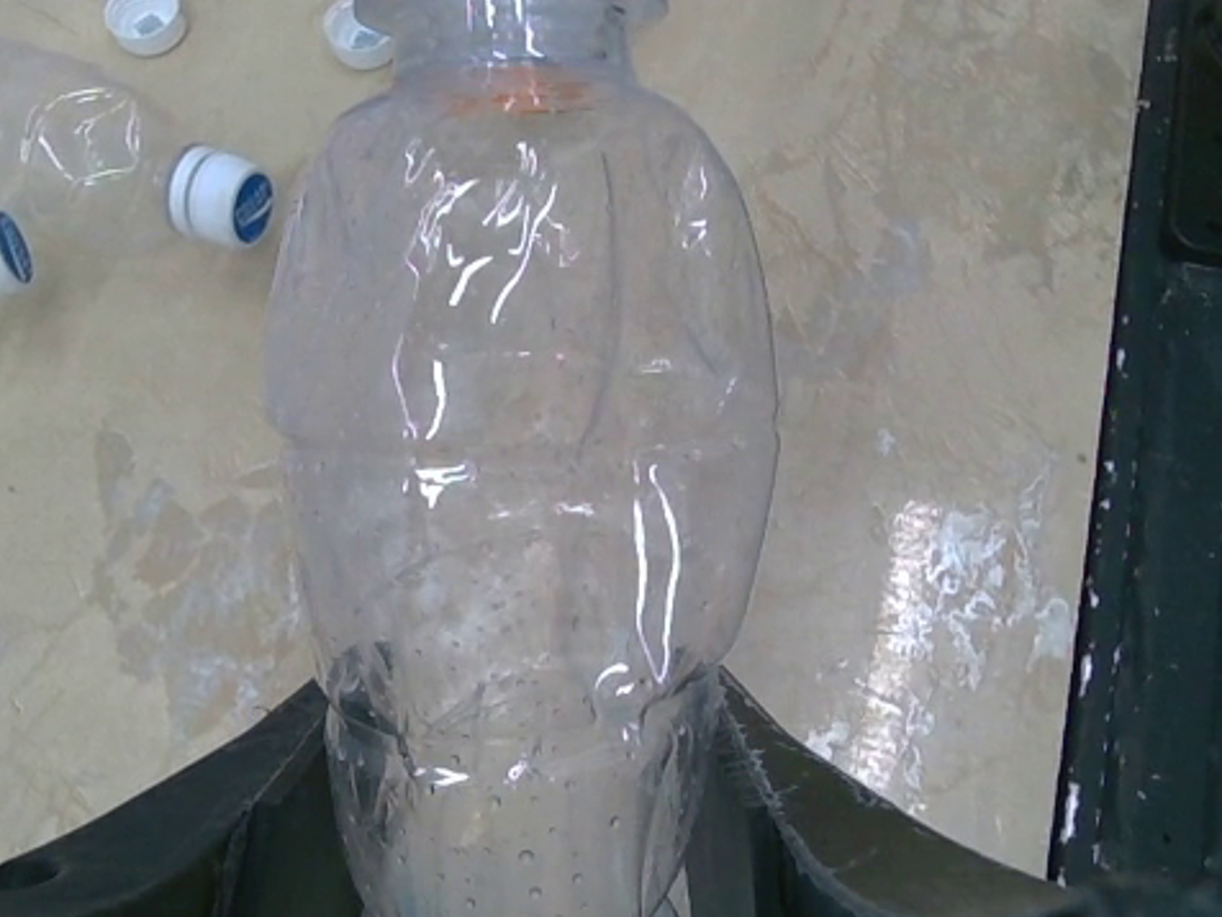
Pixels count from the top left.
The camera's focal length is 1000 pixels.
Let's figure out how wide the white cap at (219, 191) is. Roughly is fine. ~3 cm.
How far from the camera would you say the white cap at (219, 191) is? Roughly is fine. ~33 cm.
